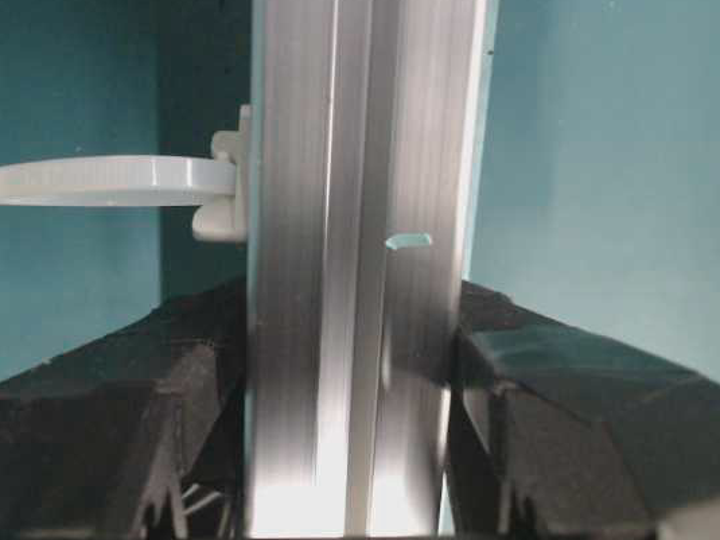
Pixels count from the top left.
> Say how far the rail seen at [350, 127] is from pixel [408, 247]. Give it in cm.
1.8 centimeters.
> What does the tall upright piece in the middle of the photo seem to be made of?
It seems to be made of shiny, brushed metal.
> how far past the rail seen at [350, 127] is pixel [162, 173], depth-wise
Give it in cm.
2.7 centimeters.
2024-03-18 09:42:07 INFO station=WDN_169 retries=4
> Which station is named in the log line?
The station in the log line is WDN_169.
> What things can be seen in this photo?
Metal upright, white plastic piece, dark gripper fingers, teal surface
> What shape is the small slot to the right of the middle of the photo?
It is a short, narrow, horizontal slit.
